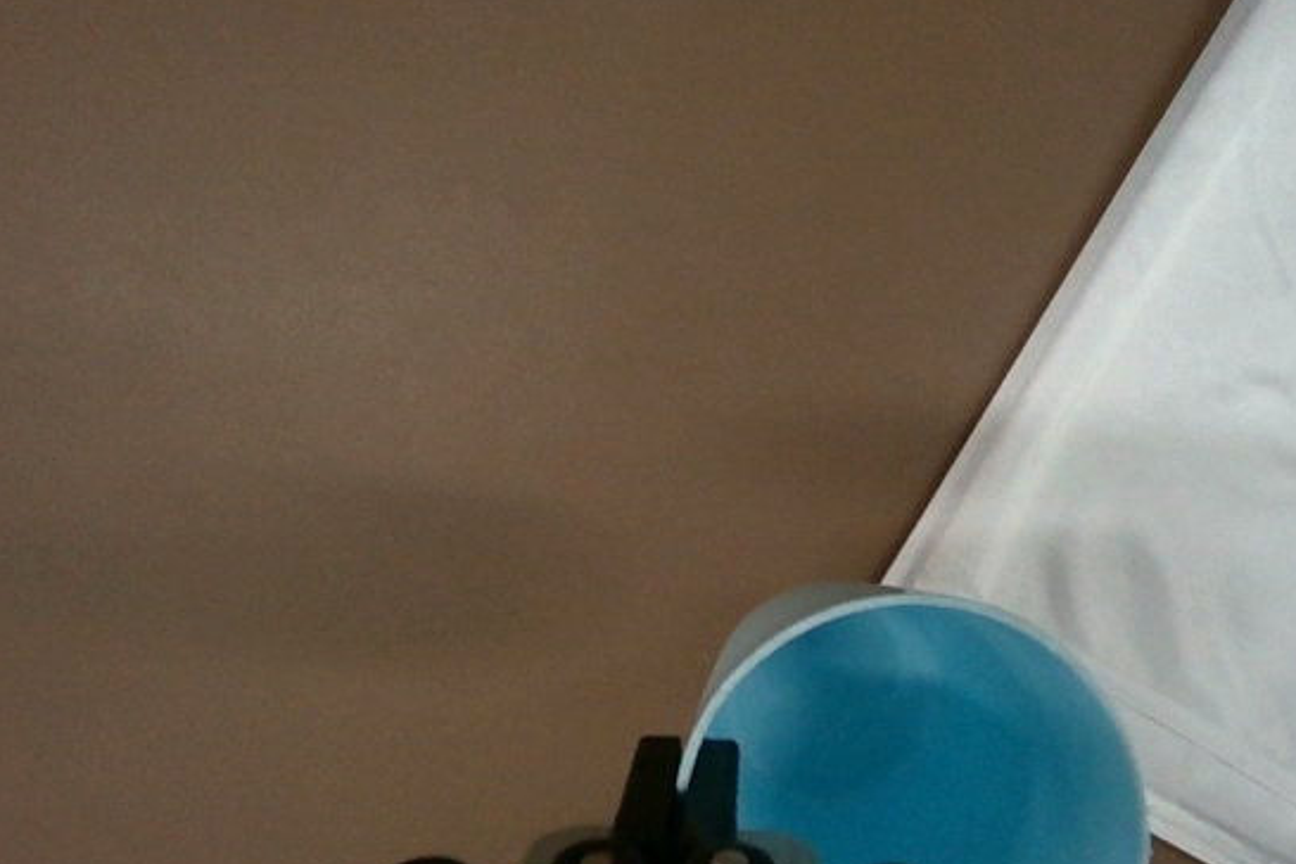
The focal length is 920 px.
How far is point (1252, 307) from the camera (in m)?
0.374
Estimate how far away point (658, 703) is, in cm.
37.8
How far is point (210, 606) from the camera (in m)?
0.363
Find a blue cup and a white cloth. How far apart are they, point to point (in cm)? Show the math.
Blue cup: pixel (912, 727), depth ≈ 22.0 cm
White cloth: pixel (1223, 478), depth ≈ 38.1 cm
Difference in the image plane ≈ 17.0 cm
Depth difference = 38.1 − 22.0 = 16.1 cm
Straight-line distance = √(difference in the image plane² + depth difference²) = √(17.0² + 16.1²) = 23.4 cm
